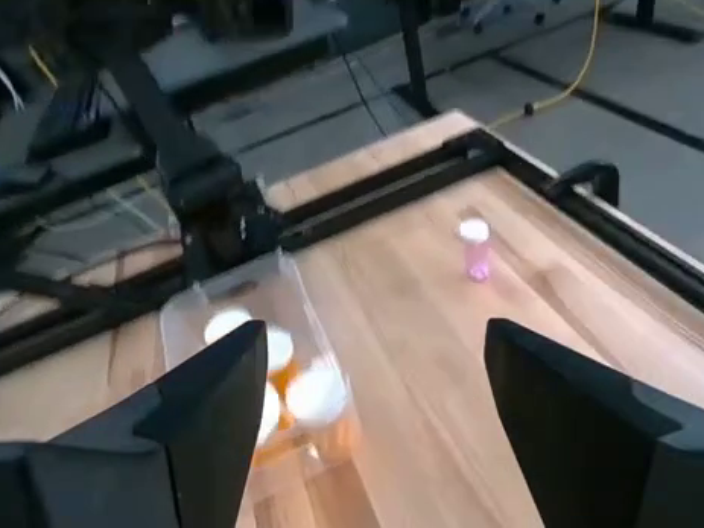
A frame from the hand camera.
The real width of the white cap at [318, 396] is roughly 5 cm.
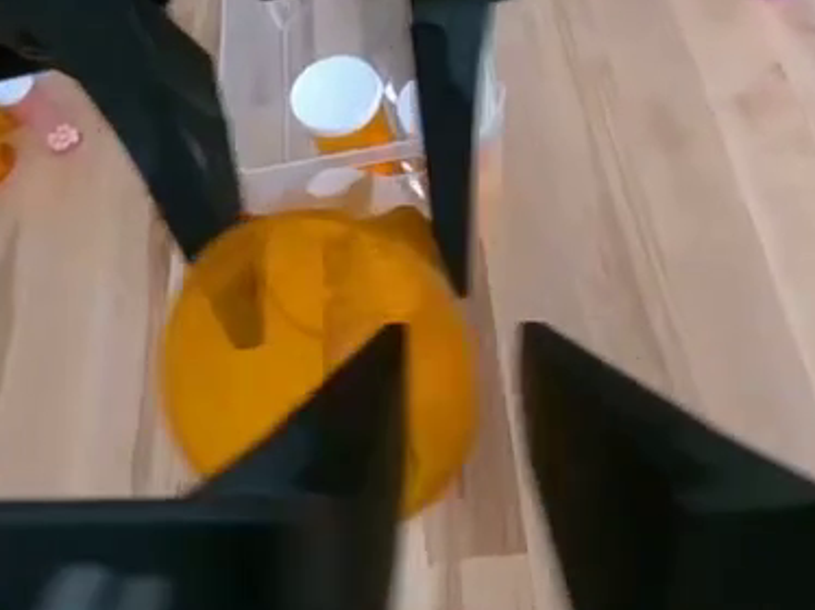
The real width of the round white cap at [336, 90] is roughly 5 cm.
